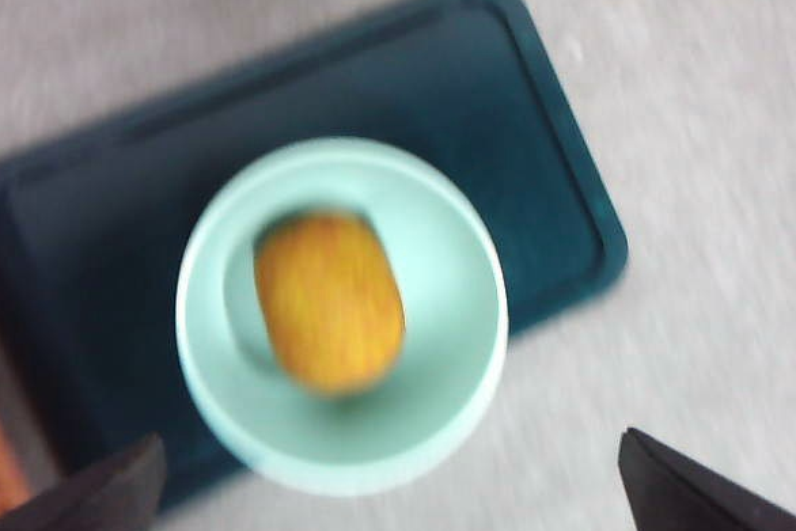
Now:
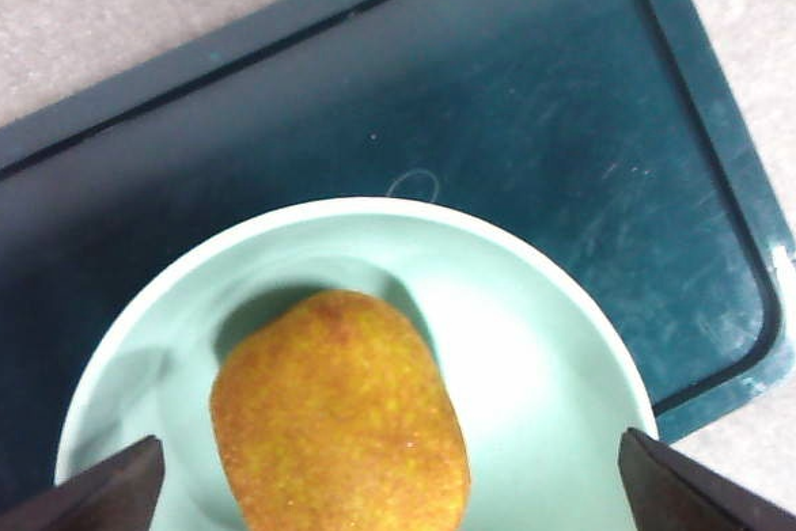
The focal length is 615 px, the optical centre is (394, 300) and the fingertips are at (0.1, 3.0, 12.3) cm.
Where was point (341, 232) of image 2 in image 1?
[335, 176]
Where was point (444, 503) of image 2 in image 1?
[389, 334]
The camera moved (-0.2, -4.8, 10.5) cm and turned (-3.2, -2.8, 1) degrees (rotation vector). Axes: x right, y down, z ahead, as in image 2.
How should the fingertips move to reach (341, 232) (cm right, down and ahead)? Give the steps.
In image 1: (335, 176)
Lens distortion: small
Without the rotation = (335, 176) rotated by (3.2, 2.8, -1) degrees = (362, 141)
Parallax in y = 141 - 232 = -91 px
Pixels from centre = 141 - 300 = -159 px
Depth = (focal length * move down - pixels from centre * move ahead) / parallax = (615 * (-4.8) - (-159) * 10.5) / (-91) = (-2952 - (-1669.5)) / (-91) = -1282.5 / (-91) = 14.1 cm
Right of the camera = (x - centre x) * depth / focal length = (341 - 394) * 14.1 / 615 = -1.2 cm
Down from the camera = (y - centre y) * depth / focal length = (232 - 300) * 14.1 / 615 = -1.6 cm
Offset = (right, down, depth) - fingertips = (-1.2, -1.6, 14.1) - (0.1, 3.0, 12.3) = (-1.3, -4.6, 1.8) cm
Is that point where the fingertips would close? no
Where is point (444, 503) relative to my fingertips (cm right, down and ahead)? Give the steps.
In image 1: (389, 334)
Lens distortion: small
Without the rotation = (389, 334) rotated by (3.2, 2.8, -1) degrees = (419, 299)
Parallax in y = 299 - 503 = -204 px
Pixels from centre = 299 - 300 = -1 px
Depth = (focal length * move down - pixels from centre * move ahead) / parallax = (615 * (-4.8) - (-1) * 10.5) / (-204) = (-2952 - (-10.5)) / (-204) = -2941.5 / (-204) = 14.4 cm
Right of the camera = (x - centre x) * depth / focal length = (444 - 394) * 14.4 / 615 = 1.2 cm
Down from the camera = (y - centre y) * depth / focal length = (503 - 300) * 14.4 / 615 = 4.8 cm
Offset = (right, down, depth) - fingertips = (1.2, 4.8, 14.4) - (0.1, 3.0, 12.3) = (1.1, 1.8, 2.1) cm
Is that point where the fingertips would close? no
